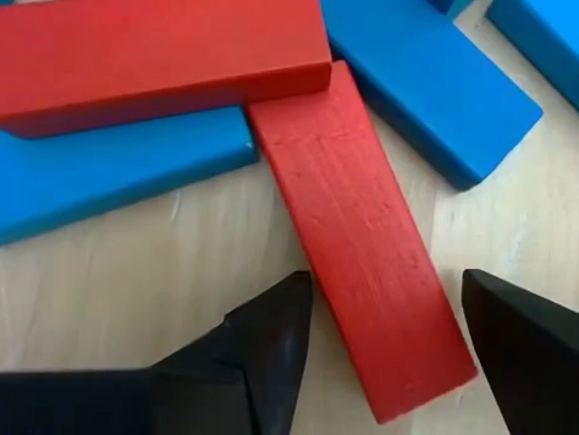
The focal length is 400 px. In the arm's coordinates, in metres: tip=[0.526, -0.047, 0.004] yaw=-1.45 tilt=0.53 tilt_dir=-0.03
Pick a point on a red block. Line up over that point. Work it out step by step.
Red block: at (365, 282)
Where the gripper would land: (386, 284)
Error right in the picture ≈ -0.007 m
Error up in the picture ≈ 0.000 m
Picture right, in the arm's axes = (cos(yaw), sin(yaw)) = (cos(-1.45), sin(-1.45)) = (0.121, -0.993)
Picture up, in the arm's axes = (-sin(yaw), cos(yaw)) = (0.993, 0.121)
Move = error right · picture right + error up · picture up = -0.007 · (0.121, -0.993) + 0.000 · (0.993, 0.121) = (-0.001, 0.007) m
Goal = tip + move = (0.526, -0.047) + (-0.001, 0.007) = (0.525, -0.040) m
Length of the move = √((-0.001)² + 0.007²) = 0.007 m
Lined up to begin with (within 0.02 m)? 0.007 < 0.02, so yes
